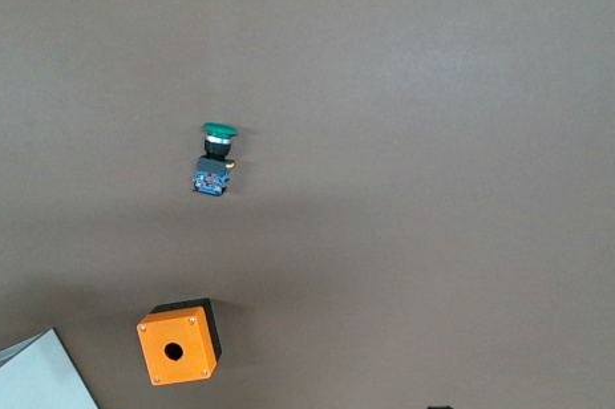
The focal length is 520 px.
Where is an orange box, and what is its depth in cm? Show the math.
Position in the image: (178, 335)
Edges: (171, 304), (188, 380)
Size in pixels = √((188 − 171)² + (380 − 304)²) = 78 px
Actual size ≈ 9.4 cm
Distance from the camera = focal length × actual size / size in pixels = 520 × 9.4 / 78 = 62.7 cm
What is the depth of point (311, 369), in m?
0.654
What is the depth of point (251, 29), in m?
0.570
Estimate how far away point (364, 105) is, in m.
0.580
